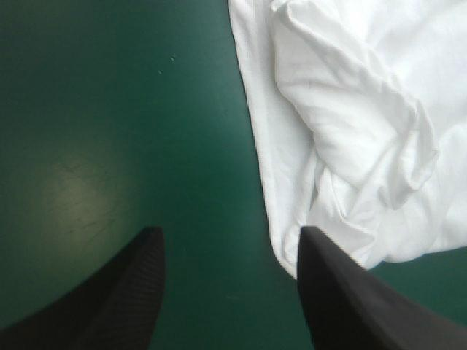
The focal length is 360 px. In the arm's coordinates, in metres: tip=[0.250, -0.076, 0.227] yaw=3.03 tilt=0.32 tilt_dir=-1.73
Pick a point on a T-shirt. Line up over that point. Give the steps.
T-shirt: at (349, 124)
Where the gripper would land: (229, 190)
Gap right in the image ≈ 0.082 m
Gap up in the image ≈ 0.046 m
Image right, in the arm's axes = (cos(yaw), sin(yaw)) = (cos(3.03), sin(3.03)) = (-0.994, 0.111)
Image up, in the arm's axes = (-sin(yaw), cos(yaw)) = (-0.111, -0.994)
Move = gap right * image right + gap up * image up = 0.082 * (-0.994, 0.111) + 0.046 * (-0.111, -0.994) = (-0.087, -0.037) m
New position = tip + move = (0.250, -0.076) + (-0.087, -0.037) = (0.163, -0.113) m
Length of the move = sqrt((-0.087)^2 + (-0.037)^2) = 0.095 m
Lined up to begin with (within 0.02 m)? 0.095 >= 0.02, so no
